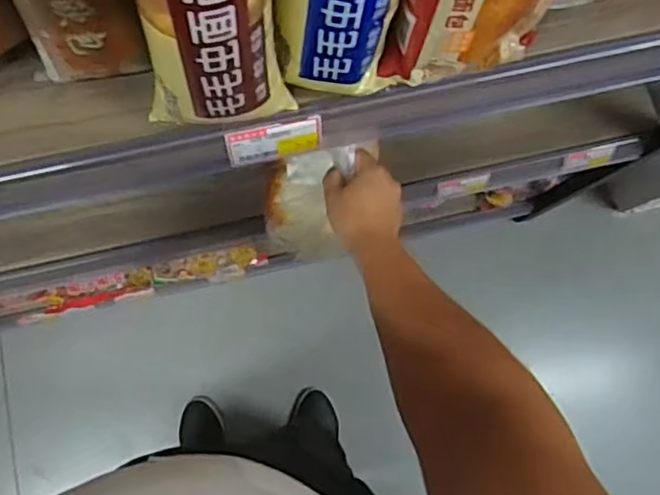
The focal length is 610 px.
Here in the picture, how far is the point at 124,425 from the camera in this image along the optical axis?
4.103 ft

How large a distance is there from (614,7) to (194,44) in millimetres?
347

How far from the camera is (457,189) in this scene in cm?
82.6

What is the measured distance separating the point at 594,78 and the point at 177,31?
36.6 cm

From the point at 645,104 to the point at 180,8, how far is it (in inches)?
28.93

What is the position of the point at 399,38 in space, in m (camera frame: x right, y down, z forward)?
(0.047, -0.145, 0.420)

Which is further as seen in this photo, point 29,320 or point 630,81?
point 29,320

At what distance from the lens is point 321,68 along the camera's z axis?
398 millimetres

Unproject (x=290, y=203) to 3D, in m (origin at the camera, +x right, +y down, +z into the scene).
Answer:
(-0.042, -0.046, 0.618)

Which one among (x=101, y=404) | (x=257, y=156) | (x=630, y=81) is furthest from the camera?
(x=101, y=404)

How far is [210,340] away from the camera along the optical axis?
4.168 ft

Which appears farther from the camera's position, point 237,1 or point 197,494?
point 237,1

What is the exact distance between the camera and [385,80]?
449 millimetres

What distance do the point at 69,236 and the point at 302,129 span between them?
1.501ft

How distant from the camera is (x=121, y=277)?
109.1 centimetres

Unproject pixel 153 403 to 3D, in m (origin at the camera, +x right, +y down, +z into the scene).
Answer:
(-0.370, 0.324, 1.263)

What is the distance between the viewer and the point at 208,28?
0.997 ft

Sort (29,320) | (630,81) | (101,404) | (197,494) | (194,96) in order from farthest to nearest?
(101,404), (29,320), (630,81), (194,96), (197,494)

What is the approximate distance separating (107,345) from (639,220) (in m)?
1.225

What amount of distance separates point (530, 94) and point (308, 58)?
22.0 cm

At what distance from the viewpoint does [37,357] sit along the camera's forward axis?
119.4 cm

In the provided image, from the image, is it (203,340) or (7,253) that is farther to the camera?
(203,340)

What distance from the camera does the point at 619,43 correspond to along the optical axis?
49.6 centimetres
